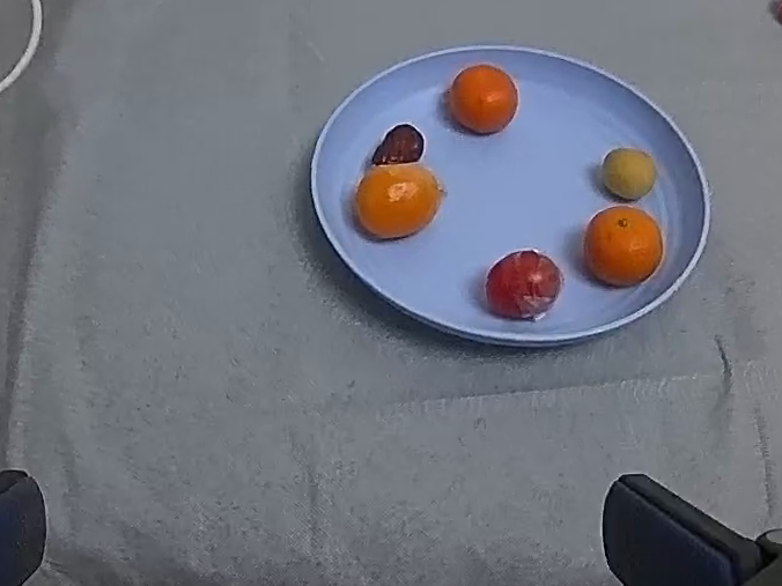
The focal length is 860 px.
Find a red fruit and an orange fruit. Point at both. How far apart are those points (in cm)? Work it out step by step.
Red fruit: at (525, 281), depth ≈ 37.4 cm
Orange fruit: at (621, 245), depth ≈ 38.4 cm
Gap in the image plane ≈ 5.1 cm
Depth gap = 38.4 - 37.4 = 1.0 cm
Distance = √(gap in the image plane² + depth gap²) = √(5.1² + 1.0²) = 5.2 cm
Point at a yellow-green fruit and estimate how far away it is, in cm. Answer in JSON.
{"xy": [628, 172], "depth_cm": 42.0}
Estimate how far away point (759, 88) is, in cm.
48.4
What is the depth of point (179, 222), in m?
0.440
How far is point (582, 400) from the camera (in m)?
0.364
